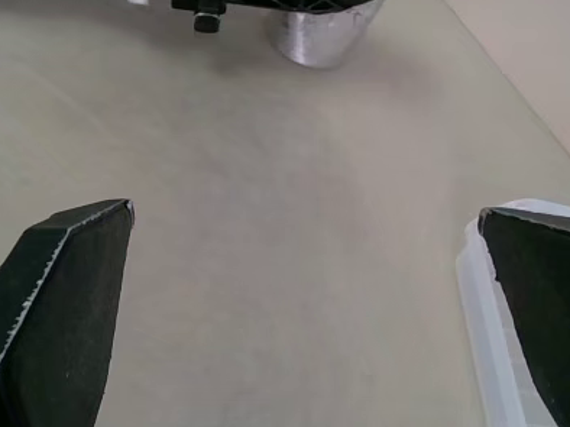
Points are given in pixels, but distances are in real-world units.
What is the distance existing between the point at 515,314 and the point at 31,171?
21.7 centimetres

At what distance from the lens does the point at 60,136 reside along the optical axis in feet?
0.860

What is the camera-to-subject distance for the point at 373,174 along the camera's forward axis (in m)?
0.319

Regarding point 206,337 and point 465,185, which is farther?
point 465,185

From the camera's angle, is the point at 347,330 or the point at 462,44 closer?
the point at 347,330

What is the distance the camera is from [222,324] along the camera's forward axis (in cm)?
24.2

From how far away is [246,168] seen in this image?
0.290 m

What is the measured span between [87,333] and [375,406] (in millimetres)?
189

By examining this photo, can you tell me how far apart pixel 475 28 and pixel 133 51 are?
0.277m

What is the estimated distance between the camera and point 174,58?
1.030 feet

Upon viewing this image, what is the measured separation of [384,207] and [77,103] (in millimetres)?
168

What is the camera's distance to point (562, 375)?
8.3 centimetres

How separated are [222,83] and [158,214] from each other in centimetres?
9.7

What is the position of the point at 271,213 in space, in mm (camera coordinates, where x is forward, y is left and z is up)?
(281, 7, 1)

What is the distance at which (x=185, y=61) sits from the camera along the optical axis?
315mm

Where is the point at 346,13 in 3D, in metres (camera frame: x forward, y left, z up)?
(0.301, -0.033, 0.108)

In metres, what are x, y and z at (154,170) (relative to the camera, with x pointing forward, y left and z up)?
(0.270, 0.063, 0.021)

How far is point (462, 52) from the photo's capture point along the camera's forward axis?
418 mm

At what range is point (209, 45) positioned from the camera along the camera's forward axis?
328 mm

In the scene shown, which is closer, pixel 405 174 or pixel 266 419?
pixel 266 419

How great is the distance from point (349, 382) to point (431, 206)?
119 millimetres
